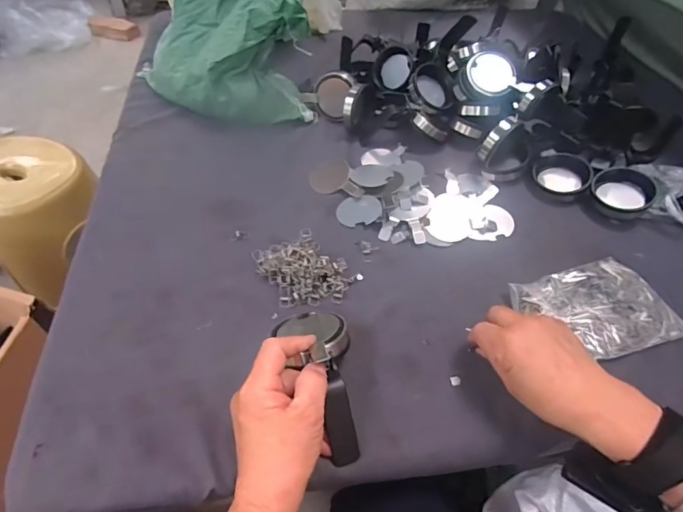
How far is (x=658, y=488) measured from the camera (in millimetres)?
301

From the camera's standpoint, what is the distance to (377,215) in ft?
1.728

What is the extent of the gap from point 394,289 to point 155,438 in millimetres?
262

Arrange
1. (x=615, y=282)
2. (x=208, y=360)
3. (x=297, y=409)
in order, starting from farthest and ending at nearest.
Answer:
(x=615, y=282)
(x=208, y=360)
(x=297, y=409)

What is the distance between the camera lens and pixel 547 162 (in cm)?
57.9

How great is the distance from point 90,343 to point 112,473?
0.127 metres

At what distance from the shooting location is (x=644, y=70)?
81.5cm

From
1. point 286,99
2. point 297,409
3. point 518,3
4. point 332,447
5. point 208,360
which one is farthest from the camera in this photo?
point 518,3

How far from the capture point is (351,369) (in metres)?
0.403

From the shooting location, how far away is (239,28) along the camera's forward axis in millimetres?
584

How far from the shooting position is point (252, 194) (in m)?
0.541

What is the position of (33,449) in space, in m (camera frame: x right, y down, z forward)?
(-0.243, 0.152, 0.341)

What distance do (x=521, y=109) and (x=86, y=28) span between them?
6.358ft

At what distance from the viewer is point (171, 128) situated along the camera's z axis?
636 mm

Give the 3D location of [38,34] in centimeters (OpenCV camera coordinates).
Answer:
(-122.8, -89.8, 173.4)

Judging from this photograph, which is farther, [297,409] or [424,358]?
[424,358]

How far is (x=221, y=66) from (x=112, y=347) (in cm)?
39.5

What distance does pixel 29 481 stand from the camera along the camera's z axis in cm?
32.8

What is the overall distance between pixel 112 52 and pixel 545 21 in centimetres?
169.5

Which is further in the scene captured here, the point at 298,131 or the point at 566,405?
the point at 298,131

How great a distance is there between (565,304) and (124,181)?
537mm

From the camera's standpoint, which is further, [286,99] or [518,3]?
[518,3]

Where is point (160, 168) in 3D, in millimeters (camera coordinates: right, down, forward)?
(-243, -117, 579)
